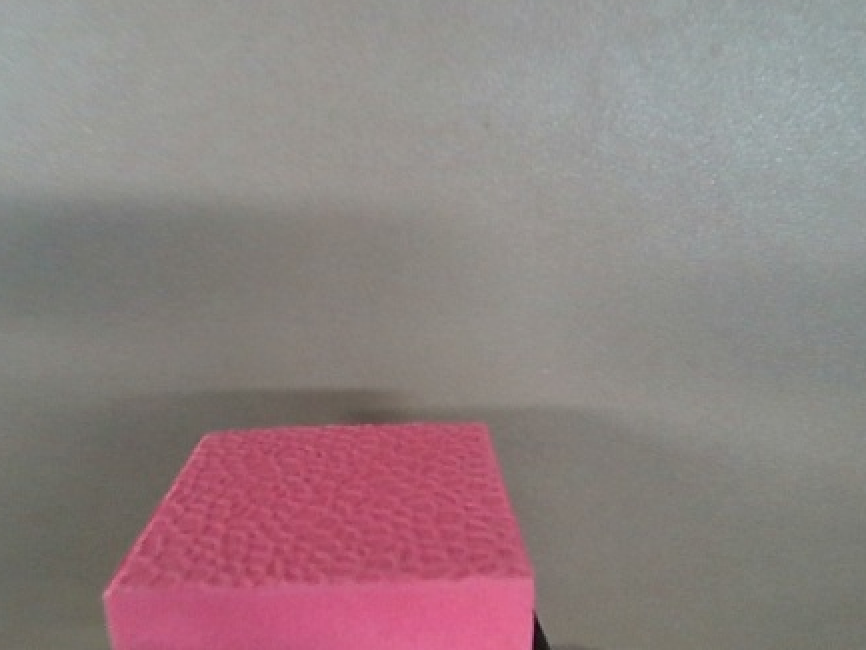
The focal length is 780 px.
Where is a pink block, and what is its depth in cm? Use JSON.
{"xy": [319, 603], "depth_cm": 10.5}
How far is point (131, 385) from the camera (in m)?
0.207
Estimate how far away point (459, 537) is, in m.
0.117
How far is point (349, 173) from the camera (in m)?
0.195
